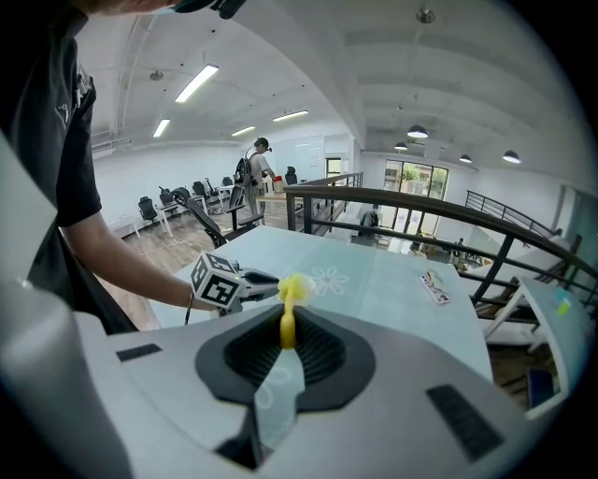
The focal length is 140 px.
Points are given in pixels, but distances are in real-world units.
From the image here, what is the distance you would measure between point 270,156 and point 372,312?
5.992m

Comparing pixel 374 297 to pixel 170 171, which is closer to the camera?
pixel 374 297

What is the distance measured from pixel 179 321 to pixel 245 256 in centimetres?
40.3

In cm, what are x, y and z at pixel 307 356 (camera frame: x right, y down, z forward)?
(1.0, 7.6, 7.5)

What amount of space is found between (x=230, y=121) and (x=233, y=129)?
697 millimetres

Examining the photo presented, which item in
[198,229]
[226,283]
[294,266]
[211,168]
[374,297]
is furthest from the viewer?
[211,168]

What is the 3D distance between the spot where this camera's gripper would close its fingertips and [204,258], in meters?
0.193

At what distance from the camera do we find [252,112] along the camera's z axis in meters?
3.946

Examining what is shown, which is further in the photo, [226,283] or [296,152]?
[296,152]

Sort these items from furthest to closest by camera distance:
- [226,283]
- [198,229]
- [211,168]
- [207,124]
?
[211,168] > [207,124] > [198,229] > [226,283]

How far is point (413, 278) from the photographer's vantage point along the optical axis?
1.454 ft

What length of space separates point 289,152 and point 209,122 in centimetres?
325.0

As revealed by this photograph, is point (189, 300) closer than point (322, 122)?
Yes

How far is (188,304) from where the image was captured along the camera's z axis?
0.735ft

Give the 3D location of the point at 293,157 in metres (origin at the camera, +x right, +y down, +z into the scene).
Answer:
(0.081, -3.062, 4.867)

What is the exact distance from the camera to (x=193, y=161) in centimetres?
448.6

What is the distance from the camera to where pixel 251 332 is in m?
0.072

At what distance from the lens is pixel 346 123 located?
2.522 m

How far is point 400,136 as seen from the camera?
3.989 m

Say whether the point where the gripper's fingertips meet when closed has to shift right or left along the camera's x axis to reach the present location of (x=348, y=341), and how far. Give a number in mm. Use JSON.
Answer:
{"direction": "right", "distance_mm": 34}

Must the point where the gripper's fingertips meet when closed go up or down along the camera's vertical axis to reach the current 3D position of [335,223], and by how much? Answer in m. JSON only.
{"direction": "up", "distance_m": 0.159}

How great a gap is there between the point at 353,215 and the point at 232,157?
5.925m

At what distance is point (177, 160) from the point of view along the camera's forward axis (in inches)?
156.12

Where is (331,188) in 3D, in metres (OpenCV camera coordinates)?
(0.237, -0.303, 0.802)

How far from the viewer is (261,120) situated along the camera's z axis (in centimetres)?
440.4

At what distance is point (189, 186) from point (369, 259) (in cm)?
637.6

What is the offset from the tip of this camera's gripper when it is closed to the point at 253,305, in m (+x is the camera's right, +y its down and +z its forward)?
(-0.113, 0.157, 0.306)
